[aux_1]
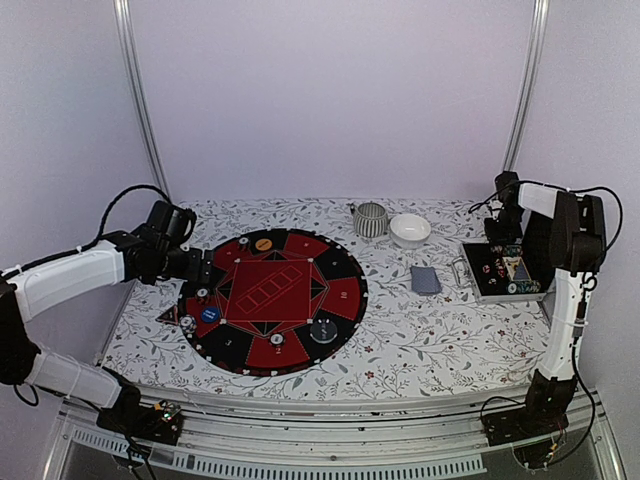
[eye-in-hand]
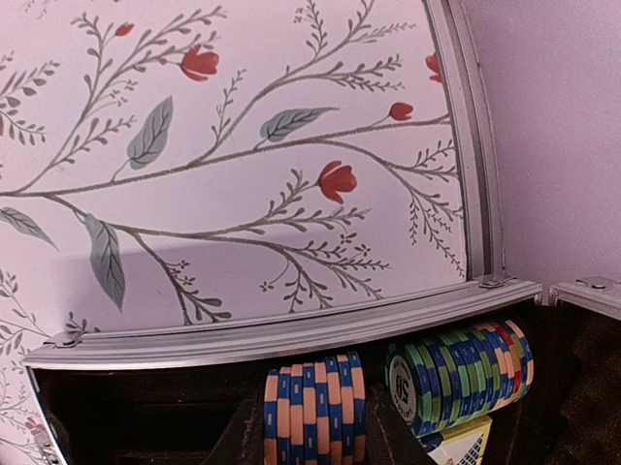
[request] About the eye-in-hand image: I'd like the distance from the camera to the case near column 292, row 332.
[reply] ~10.9 centimeters
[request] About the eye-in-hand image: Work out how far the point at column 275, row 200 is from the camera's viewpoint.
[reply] ~12.5 centimeters
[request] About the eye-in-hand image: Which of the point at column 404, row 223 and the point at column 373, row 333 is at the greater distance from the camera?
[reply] The point at column 404, row 223
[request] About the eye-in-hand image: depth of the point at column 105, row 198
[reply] ~11.5 centimeters
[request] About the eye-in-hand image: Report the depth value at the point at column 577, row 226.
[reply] ~13.4 centimeters
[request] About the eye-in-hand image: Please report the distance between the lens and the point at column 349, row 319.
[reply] ~11.7 centimeters
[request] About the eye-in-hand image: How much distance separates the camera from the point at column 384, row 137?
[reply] ~13.0 centimeters
